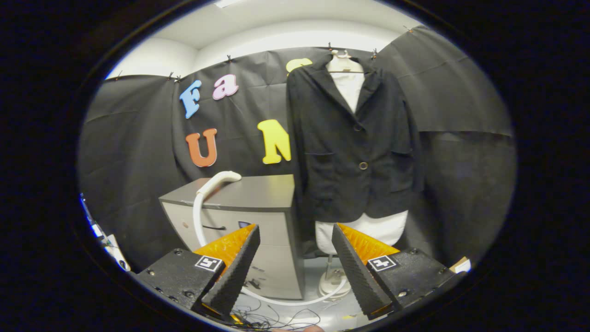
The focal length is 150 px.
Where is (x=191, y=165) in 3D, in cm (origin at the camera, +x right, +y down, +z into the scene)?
(-82.0, -2.3, 92.2)

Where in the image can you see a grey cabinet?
(258, 193)

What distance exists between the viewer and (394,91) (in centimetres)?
37.8

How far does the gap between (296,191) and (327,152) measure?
0.190m

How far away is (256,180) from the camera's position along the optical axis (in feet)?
2.009

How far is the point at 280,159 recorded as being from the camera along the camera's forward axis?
0.938 meters

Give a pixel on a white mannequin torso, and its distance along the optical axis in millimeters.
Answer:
(349, 85), 404 millimeters

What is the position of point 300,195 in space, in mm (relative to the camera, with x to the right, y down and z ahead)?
(4, 107, 510)

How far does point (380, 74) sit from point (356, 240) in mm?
594

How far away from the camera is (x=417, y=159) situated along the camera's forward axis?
0.412 m

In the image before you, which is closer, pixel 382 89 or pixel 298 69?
pixel 382 89

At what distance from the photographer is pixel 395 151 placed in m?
0.405

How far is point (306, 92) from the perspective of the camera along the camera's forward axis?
1.398ft

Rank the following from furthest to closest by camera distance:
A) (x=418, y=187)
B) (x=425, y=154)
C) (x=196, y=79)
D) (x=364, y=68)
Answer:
1. (x=196, y=79)
2. (x=425, y=154)
3. (x=418, y=187)
4. (x=364, y=68)

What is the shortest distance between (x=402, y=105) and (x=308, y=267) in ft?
4.898

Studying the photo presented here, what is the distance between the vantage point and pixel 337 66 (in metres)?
0.405

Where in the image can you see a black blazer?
[355,147]

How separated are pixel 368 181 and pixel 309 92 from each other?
14.78 inches

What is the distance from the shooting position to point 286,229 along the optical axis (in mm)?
390

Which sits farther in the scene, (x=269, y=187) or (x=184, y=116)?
(x=184, y=116)
